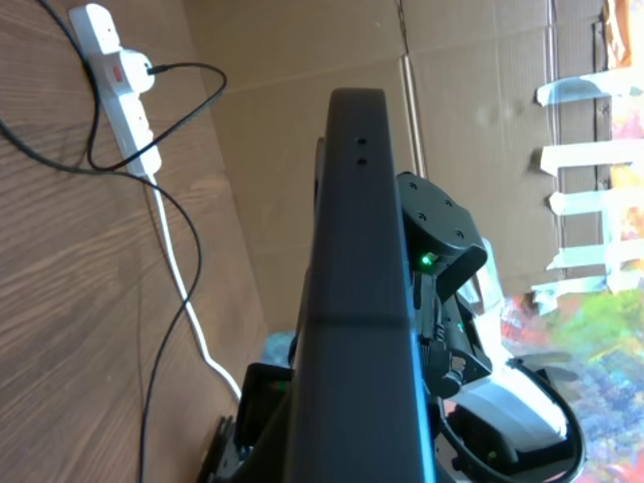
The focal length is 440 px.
the spot at pixel (569, 345) camera range (metres) = 1.132
the spot at pixel (23, 372) camera range (metres) = 0.354
the spot at pixel (612, 228) distance from viewpoint (metres) = 1.032
3D dist the spot at pixel (636, 381) to the spot at pixel (23, 372) (metres) = 1.384
farther object (the spot at pixel (636, 381) | the spot at pixel (370, 334)) = spot at pixel (636, 381)
deeper of the spot at pixel (101, 436) and the spot at pixel (633, 24) = spot at pixel (633, 24)
real distance the spot at pixel (569, 345) to the spot at pixel (101, 436) (metres) = 1.122
